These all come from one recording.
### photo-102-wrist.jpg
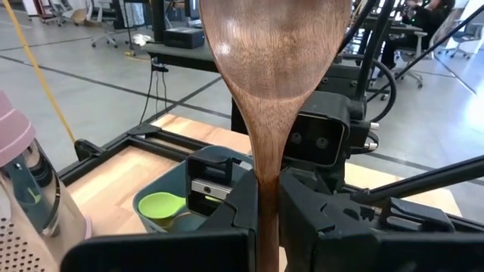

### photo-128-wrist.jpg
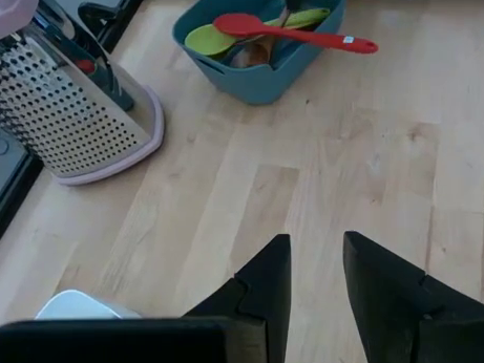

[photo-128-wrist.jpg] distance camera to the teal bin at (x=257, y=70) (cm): 37
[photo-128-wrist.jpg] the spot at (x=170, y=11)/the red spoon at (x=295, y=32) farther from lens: spot at (x=170, y=11)
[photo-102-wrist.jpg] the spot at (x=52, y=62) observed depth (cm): 375
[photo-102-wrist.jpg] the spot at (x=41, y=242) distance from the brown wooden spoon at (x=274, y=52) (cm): 34
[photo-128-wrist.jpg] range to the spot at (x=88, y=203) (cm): 44
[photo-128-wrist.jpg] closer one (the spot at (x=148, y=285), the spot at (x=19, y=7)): spot at (x=19, y=7)
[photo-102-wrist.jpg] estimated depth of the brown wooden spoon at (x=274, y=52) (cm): 10
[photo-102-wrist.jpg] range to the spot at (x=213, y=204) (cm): 22
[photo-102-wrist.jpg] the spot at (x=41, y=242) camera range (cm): 28
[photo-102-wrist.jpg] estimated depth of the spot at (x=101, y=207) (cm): 43
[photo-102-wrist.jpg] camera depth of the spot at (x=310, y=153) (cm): 19
